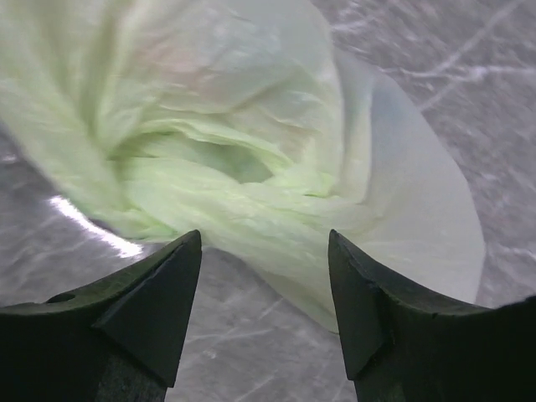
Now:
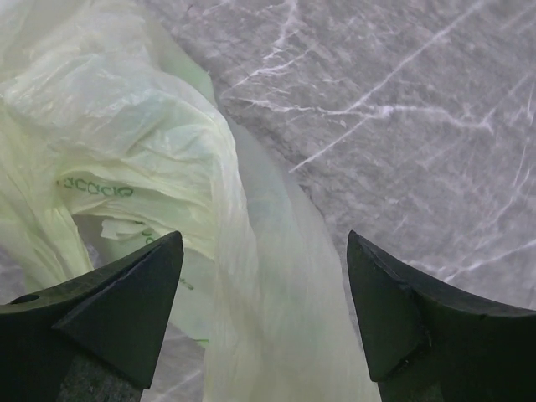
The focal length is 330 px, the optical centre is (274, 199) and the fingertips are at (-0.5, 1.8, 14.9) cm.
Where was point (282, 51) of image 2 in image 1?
[360, 6]
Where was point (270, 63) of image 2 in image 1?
[347, 19]
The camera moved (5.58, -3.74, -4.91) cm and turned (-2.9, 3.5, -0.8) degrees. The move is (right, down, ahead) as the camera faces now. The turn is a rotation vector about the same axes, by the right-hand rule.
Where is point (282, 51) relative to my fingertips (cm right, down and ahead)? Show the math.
Match in image 1: (360, 6)
Lens distortion: small
Without the rotation = (360, 6) rotated by (2.9, -3.5, 0.8) degrees = (344, -13)
Parallax in y = -13 - 51 = -64 px
Pixels from centre = -13 - 199 = -212 px
Depth = (focal length * move down - pixels from centre * move ahead) / parallax = (330 * (-3.74) - (-212) * (-4.91)) / (-64) = (-1234.2 - 1040.92) / (-64) = -2275.12 / (-64) = 35.5 cm
Right of the camera = (x - centre x) * depth / focal length = (282 - 274) * 35.5 / 330 = 0.9 cm
Down from the camera = (y - centre y) * depth / focal length = (51 - 199) * 35.5 / 330 = -15.9 cm
From the fingertips = (right, down, depth) - fingertips = (0.9, -15.9, 35.5) - (-0.5, 1.8, 14.9) = (1.4, -17.7, 20.6) cm
Between the fingers? no
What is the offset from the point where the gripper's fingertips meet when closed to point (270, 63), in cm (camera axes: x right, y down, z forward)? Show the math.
Match in image 1: (347, 19)
Lens distortion: small
Without the rotation = (347, 19) rotated by (2.9, -3.5, 0.8) degrees = (331, 0)
Parallax in y = 0 - 63 = -63 px
Pixels from centre = 0 - 199 = -199 px
Depth = (focal length * move down - pixels from centre * move ahead) / parallax = (330 * (-3.74) - (-199) * (-4.91)) / (-63) = (-1234.2 - 977.09) / (-63) = -2211.29 / (-63) = 35.1 cm
Right of the camera = (x - centre x) * depth / focal length = (270 - 274) * 35.1 / 330 = -0.4 cm
Down from the camera = (y - centre y) * depth / focal length = (63 - 199) * 35.1 / 330 = -14.5 cm
From the fingertips = (right, down, depth) - fingertips = (-0.4, -14.5, 35.1) - (-0.5, 1.8, 14.9) = (0.1, -16.3, 20.2) cm
Between the fingers? no
